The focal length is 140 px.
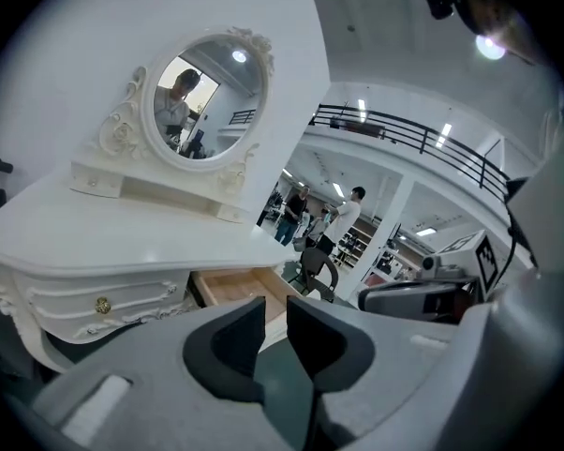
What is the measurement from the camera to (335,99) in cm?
303.6

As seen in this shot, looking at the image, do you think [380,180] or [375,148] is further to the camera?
[380,180]

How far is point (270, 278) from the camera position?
561 mm

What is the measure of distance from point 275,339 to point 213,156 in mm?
727

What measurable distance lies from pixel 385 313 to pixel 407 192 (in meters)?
2.655

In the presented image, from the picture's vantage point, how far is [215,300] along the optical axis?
11.09 inches

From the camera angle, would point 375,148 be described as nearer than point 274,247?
No

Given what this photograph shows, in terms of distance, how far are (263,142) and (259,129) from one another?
3.17 inches

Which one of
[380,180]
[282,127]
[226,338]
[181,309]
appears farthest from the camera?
[380,180]

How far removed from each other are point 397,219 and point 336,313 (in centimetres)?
258.5

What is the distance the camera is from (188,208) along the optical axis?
1.740 feet

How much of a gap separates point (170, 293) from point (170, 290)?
0.016m

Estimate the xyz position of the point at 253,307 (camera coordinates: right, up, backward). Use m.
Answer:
(-0.019, -0.056, -0.087)

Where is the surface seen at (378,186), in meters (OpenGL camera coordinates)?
(2.393, 0.983, -3.094)

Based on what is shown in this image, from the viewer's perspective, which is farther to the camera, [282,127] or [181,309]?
[282,127]

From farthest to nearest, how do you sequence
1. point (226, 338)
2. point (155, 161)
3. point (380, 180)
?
point (380, 180), point (155, 161), point (226, 338)

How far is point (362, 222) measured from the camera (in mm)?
4743

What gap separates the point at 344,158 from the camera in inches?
109.12

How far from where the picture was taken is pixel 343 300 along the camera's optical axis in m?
2.205

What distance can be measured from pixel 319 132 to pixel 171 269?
341.4 centimetres

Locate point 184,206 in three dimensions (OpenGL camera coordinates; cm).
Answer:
(-41.0, 8.0, -51.9)

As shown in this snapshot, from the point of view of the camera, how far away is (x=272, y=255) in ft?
1.831

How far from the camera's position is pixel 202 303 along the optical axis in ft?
0.950
